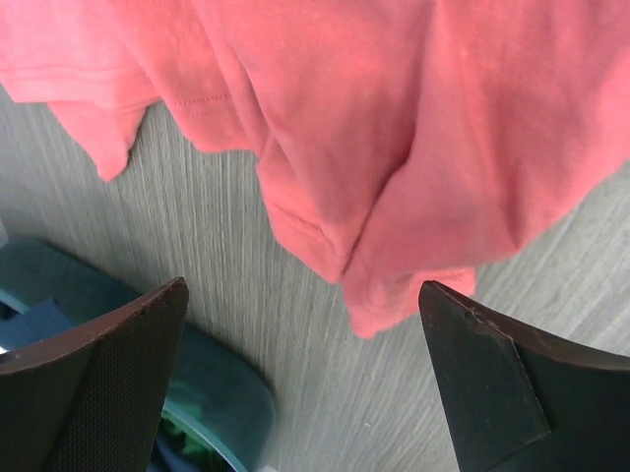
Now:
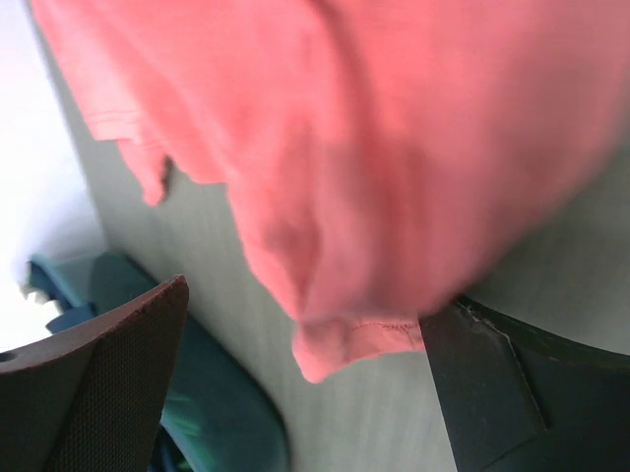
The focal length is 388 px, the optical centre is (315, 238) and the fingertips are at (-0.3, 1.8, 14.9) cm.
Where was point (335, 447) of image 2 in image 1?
[333, 398]
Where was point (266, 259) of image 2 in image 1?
[310, 230]
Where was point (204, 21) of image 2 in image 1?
out of view
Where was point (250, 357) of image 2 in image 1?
[232, 330]
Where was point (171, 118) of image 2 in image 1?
[183, 78]
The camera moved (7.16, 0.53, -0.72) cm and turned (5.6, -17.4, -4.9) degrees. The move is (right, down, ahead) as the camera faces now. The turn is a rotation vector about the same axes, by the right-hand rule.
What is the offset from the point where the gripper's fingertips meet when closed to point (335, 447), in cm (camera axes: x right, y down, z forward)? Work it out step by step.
In image 1: (333, 398)
Lens distortion: small
Corrected for the turn = (333, 398) rotated by (-5.6, 17.4, 4.9) degrees = (443, 462)
Disparity in x = 443 - 335 = 108 px
Pixels from centre = 443 - 315 = 128 px
Depth = (focal length · move right - pixels from centre · move ahead) / disparity = (388 · 7.16 - 128 · (-0.72)) / 108 = (2778.08 - (-92.16)) / 108 = 2870.24 / 108 = 26.6 cm
Right of the camera ≈ 1.3 cm
Down from the camera ≈ 14.5 cm
Offset = (right, down, depth) - fingertips = (1.3, 14.5, 26.6) - (-0.3, 1.8, 14.9) = (1.6, 12.7, 11.7) cm
Would the fingertips close on that exact spot? no
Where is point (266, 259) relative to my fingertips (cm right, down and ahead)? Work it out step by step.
In image 1: (310, 230)
Lens distortion: small
Corrected for the turn = (310, 230) rotated by (-5.6, 17.4, 4.9) degrees = (430, 274)
Disparity in x = 430 - 266 = 164 px
Pixels from centre = 430 - 315 = 115 px
Depth = (focal length · move right - pixels from centre · move ahead) / disparity = (388 · 7.16 - 115 · (-0.72)) / 164 = (2778.08 - (-82.8)) / 164 = 2860.88 / 164 = 17.4 cm
Right of the camera = (x - centre x) · depth / focal length = (266 - 315) · 17.4 / 388 = -2.2 cm
Down from the camera = (y - centre y) · depth / focal length = (259 - 238) · 17.4 / 388 = 0.9 cm
Offset = (right, down, depth) - fingertips = (-2.2, 0.9, 17.4) - (-0.3, 1.8, 14.9) = (-1.9, -0.9, 2.5) cm
Would the fingertips close on that exact spot? no
